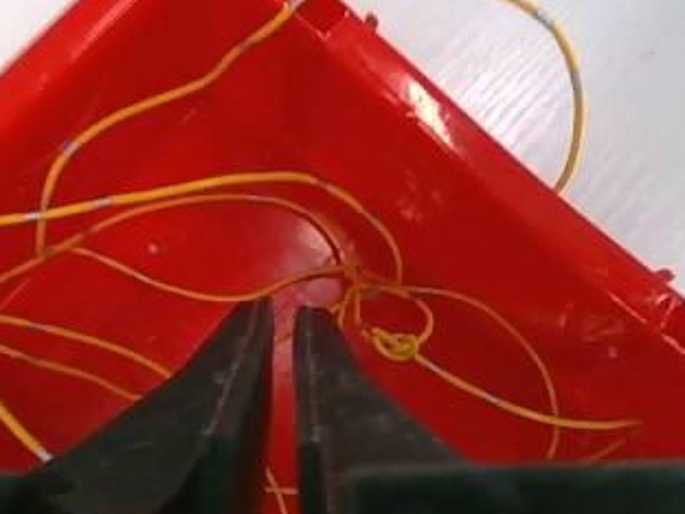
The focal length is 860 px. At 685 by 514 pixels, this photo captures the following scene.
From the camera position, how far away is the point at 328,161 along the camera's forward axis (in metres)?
0.209

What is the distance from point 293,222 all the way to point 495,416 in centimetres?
7.3

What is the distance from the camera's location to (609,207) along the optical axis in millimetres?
239

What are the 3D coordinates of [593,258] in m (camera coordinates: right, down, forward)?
(0.045, 0.000, 0.157)

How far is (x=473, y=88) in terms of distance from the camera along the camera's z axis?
0.240 metres

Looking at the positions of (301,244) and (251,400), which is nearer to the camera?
(251,400)

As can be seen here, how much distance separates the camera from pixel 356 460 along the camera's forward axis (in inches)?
3.23

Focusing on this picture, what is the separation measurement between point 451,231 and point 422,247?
0.022m

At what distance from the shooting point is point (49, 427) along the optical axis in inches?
8.51

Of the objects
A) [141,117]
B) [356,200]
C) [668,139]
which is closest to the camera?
[141,117]

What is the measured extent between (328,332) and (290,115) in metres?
0.086

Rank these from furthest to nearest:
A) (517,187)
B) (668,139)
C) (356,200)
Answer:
(668,139) → (356,200) → (517,187)

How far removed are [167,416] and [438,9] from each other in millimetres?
178

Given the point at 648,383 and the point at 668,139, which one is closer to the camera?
the point at 648,383

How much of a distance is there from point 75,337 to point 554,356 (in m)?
0.118

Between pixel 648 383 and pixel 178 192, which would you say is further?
pixel 178 192

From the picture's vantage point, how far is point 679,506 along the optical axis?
0.113ft

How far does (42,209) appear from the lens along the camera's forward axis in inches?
7.13

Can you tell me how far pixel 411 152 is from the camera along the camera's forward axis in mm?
170

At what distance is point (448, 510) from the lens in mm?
34

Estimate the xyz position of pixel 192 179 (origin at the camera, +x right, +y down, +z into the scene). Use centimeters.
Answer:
(-4.0, -2.1, 22.6)

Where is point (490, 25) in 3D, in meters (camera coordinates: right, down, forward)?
(0.042, -0.066, 0.242)

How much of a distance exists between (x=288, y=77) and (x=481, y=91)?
0.252 ft
